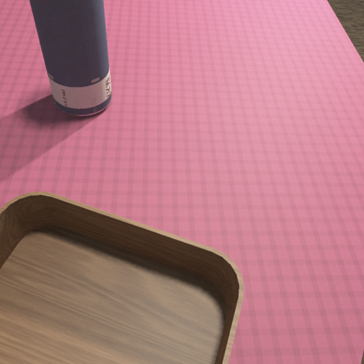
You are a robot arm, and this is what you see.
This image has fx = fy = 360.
Question: What is the depth value of the can at pixel <74, 53>? I need it in centimeters.
Answer: 27.7 centimetres.

Question: How much distance separates the camera from the point at <39, 235>? I need it in centimeters.
Answer: 25.2 centimetres.

Question: closer to camera: the tray at pixel <84, 292> or the point at <54, 65>?
Answer: The tray at pixel <84, 292>.

Question: Guess how far the point at <269, 135> is from the lens. I need it in centimeters.
Answer: 33.7 centimetres.

Question: Please tell me the depth of the point at <299, 250> as seen from the camera. I need it in centimeters.
Answer: 26.5 centimetres.

Question: depth of the point at <39, 72>
I need it in centimeters.
Answer: 36.5 centimetres.

Question: Of the point at <213, 37> and the point at <0, 224>, is the latter farther from the camera? (yes/no)
Answer: No.

